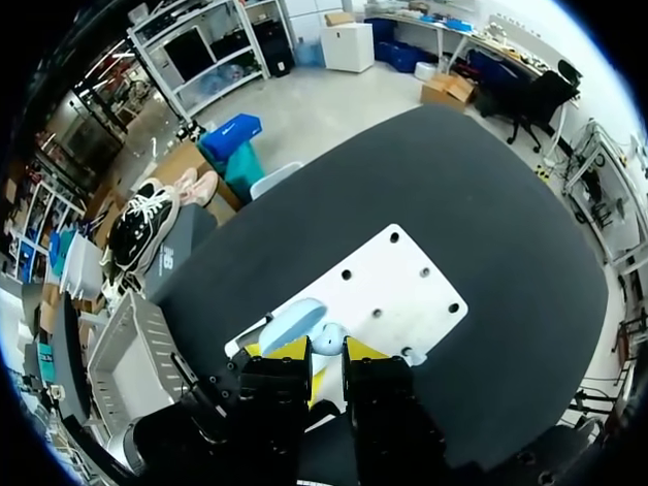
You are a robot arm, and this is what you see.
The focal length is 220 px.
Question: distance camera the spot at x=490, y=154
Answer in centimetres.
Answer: Close to 32.3 cm.

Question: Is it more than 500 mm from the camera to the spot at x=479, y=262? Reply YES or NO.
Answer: NO.

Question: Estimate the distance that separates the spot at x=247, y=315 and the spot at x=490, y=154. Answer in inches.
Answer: Looks like 21.1 in.

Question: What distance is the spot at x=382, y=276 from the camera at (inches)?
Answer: Looks like 10.4 in.

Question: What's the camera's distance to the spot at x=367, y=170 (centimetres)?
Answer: I'd say 34.3 cm.

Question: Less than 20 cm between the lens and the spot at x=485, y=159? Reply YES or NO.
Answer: NO.

